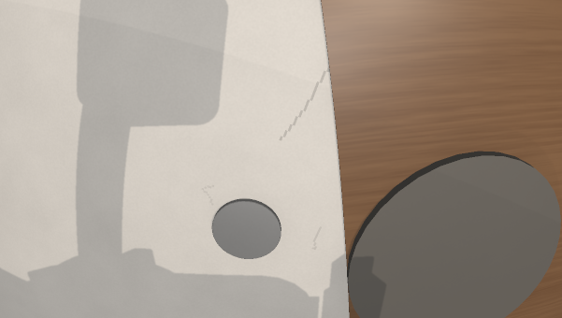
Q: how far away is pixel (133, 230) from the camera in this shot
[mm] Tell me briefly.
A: I'd estimate 132 mm.
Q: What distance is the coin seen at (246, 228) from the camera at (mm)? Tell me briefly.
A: The coin seen at (246, 228) sits about 127 mm away.
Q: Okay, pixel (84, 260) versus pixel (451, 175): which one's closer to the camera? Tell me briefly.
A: I'd say pixel (451, 175).
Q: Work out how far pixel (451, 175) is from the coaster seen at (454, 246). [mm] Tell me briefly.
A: Best guess: 30 mm.
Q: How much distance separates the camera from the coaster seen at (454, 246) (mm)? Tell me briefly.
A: I'd estimate 125 mm.
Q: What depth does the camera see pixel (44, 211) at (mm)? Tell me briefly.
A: It's roughly 130 mm from the lens.
